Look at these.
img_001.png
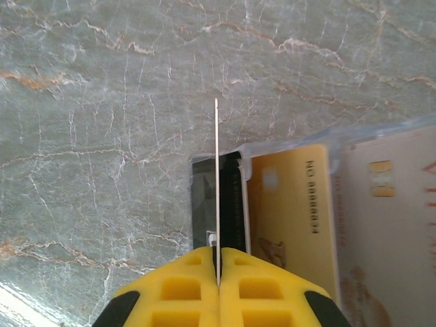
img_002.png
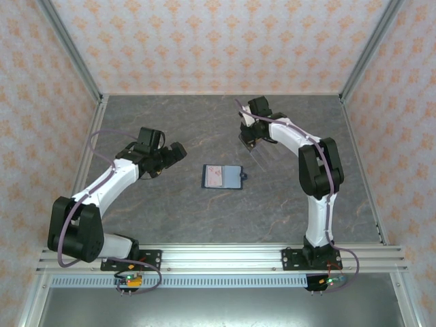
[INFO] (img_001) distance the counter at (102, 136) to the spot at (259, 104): 96 mm.
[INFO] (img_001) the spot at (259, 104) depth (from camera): 161 mm.
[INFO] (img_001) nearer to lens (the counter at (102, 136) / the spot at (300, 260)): The spot at (300, 260).
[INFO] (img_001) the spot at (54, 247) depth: 150 mm.
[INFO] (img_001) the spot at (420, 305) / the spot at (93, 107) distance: 174 mm.
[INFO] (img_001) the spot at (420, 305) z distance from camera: 75 mm.
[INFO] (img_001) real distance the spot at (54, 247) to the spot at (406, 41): 248 mm.
